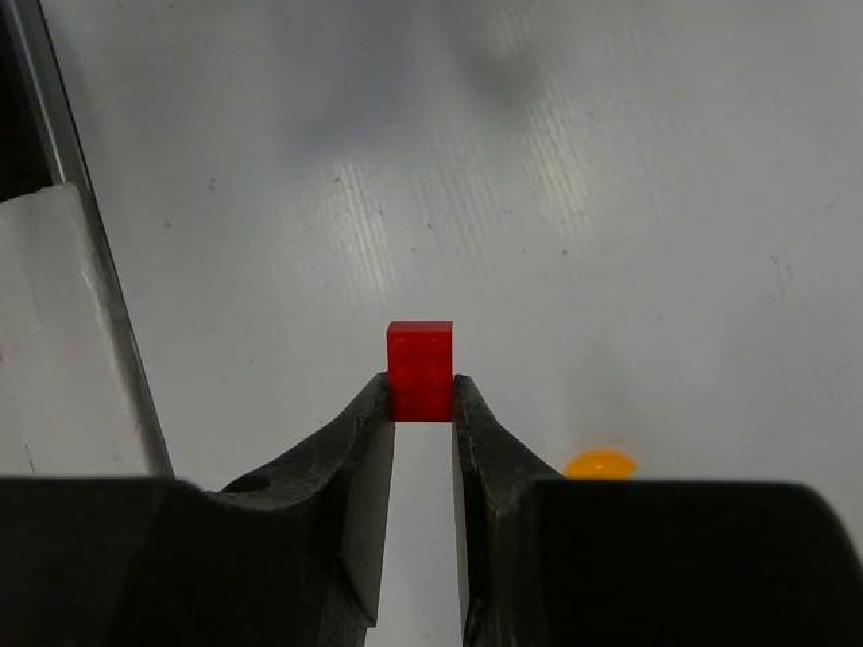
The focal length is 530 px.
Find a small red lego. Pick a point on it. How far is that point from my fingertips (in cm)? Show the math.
Where the fingertips would meet: pixel (423, 386), depth ~ 14.9 cm
Small red lego: pixel (418, 344), depth ~ 13.1 cm
Ahead = object depth - fingertip depth = 13.1 - 14.9 = -1.8 cm
Right of the fingertips ~ 0.0 cm
Down from the fingertips ~ -1.3 cm
Straight-line distance = sqrt(ahead**2 + right**2 + down**2) = sqrt((-1.8)**2 + 0.0**2 + (-1.3)**2) = 2.2 cm
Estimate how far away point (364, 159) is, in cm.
31.7
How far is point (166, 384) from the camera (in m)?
0.344
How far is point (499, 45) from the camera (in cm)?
30.1
